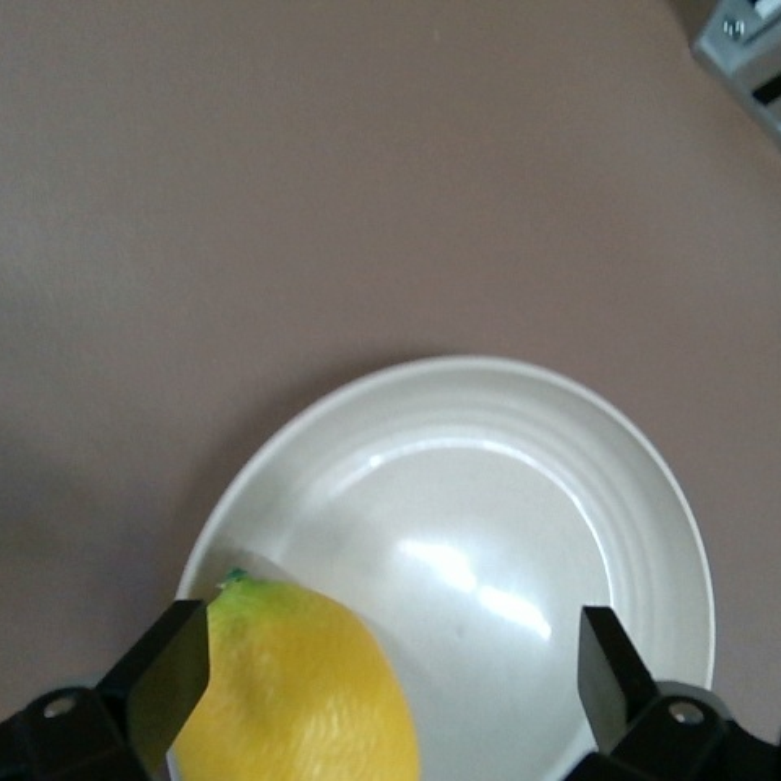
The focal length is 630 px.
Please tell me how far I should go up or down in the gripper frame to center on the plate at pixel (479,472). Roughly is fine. 3 cm up
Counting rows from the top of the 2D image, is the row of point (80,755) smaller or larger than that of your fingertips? larger
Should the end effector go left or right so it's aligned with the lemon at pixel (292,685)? left
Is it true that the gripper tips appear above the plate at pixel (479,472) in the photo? no
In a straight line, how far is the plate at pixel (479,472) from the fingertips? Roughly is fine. 8 cm
